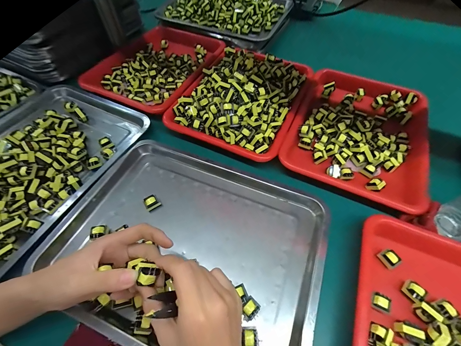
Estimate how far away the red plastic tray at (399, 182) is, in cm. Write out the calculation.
Edges: (280, 146), (430, 202)
True size ~ 33.7 cm
Size in the image = sqrt((430 - 280)**2 + (202 - 146)**2) = 160 px
Focal length ~ 220 px
Distance = focal length * true size / size in the image = 220 * 33.7 / 160 = 46.3 cm
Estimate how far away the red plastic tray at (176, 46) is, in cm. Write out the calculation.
Edges: (78, 83), (224, 44)
True size ~ 42.3 cm
Size in the image = sqrt((224 - 78)**2 + (83 - 44)**2) = 151 px
Distance = focal length * true size / size in the image = 220 * 42.3 / 151 = 61.6 cm
